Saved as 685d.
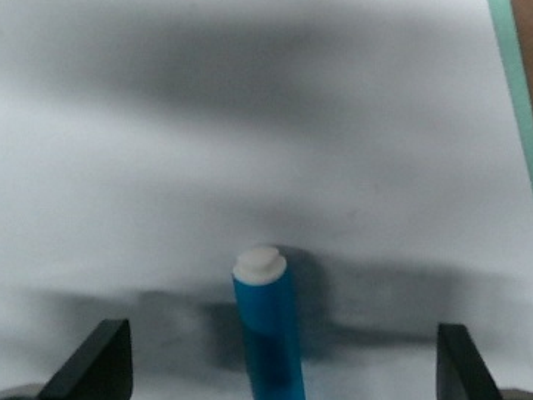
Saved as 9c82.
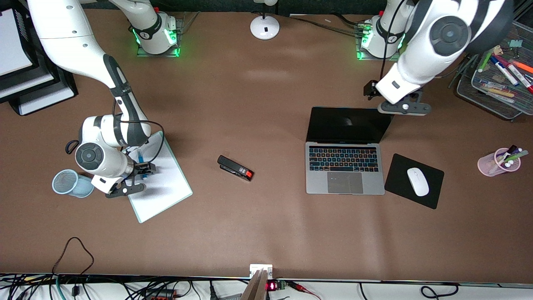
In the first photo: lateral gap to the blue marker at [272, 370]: Left: 0.005 meters.
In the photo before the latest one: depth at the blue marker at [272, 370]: 0.163 meters.
